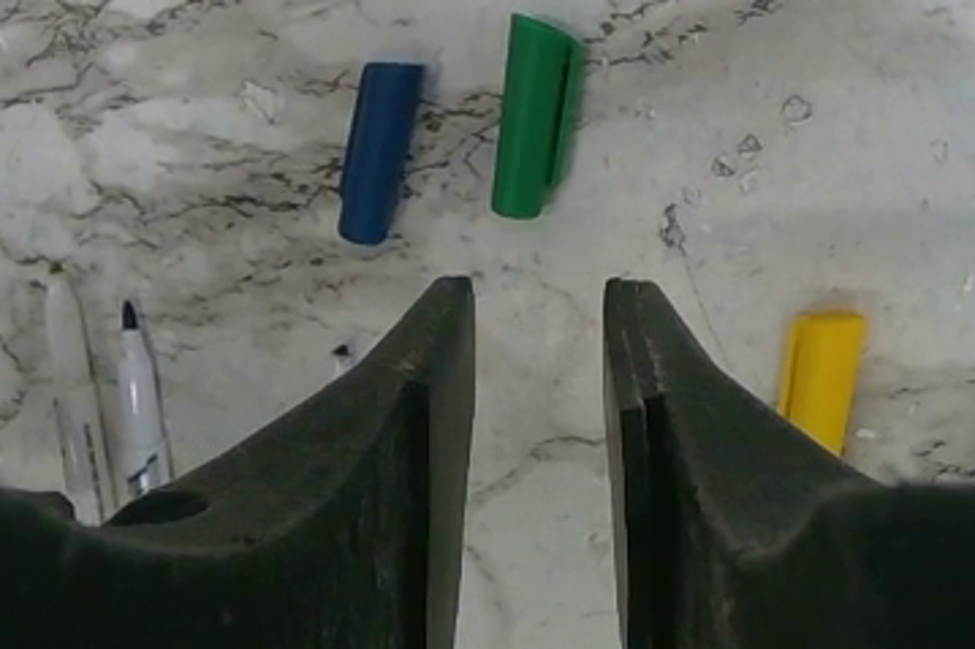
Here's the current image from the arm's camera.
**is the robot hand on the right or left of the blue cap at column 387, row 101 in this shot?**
Right.

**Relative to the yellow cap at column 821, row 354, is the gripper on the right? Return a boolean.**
False

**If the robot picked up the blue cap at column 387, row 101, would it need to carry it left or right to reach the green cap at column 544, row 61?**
Right.

